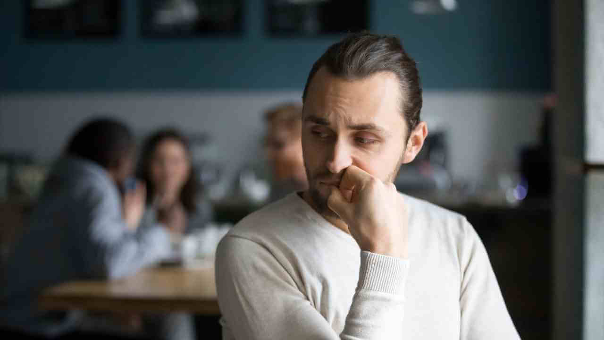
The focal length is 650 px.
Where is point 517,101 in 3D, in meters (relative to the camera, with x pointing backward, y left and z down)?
(-5.41, -1.80, -0.57)

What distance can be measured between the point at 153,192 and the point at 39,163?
243cm

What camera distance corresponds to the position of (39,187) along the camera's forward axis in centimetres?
486

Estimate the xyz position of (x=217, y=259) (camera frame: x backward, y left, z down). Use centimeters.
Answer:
(-101, 13, 14)

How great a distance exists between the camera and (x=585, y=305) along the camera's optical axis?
1.25m

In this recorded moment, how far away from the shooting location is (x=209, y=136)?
17.9 ft

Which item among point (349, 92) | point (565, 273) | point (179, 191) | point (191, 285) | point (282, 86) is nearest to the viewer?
point (349, 92)

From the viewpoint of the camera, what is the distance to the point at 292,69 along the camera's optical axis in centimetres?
546

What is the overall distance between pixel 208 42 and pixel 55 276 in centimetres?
339

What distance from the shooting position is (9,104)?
5.55m

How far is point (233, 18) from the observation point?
5457mm

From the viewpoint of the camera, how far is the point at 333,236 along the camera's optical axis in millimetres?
1019

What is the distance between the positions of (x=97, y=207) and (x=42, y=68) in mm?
3626

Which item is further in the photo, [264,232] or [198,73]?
[198,73]

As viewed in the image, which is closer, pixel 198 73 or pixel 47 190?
pixel 47 190

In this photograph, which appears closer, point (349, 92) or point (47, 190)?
point (349, 92)

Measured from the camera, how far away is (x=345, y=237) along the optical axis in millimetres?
1025

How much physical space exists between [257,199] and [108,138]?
1952 millimetres

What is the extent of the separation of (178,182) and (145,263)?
0.92 meters

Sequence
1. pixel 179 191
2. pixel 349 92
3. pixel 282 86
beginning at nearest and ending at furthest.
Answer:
pixel 349 92
pixel 179 191
pixel 282 86

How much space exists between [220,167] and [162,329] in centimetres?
265

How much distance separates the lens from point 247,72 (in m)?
5.48

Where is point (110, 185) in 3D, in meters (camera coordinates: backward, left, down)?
(-2.52, 0.75, 0.06)
